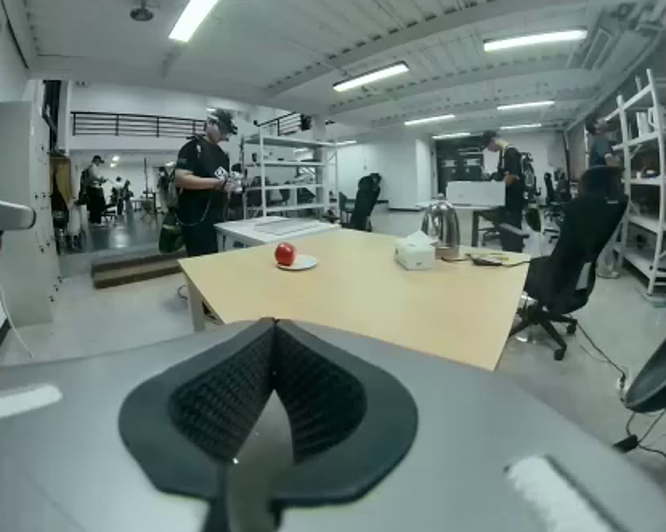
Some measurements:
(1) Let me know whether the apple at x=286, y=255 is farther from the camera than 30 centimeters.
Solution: Yes.
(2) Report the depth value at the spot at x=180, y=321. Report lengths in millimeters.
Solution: 1779
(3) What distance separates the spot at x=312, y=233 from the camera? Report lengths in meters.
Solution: 1.406
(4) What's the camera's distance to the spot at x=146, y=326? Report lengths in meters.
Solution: 1.625
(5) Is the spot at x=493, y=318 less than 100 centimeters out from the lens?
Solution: Yes.
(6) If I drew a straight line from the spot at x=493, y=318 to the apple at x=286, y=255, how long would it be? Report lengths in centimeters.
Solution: 61.5
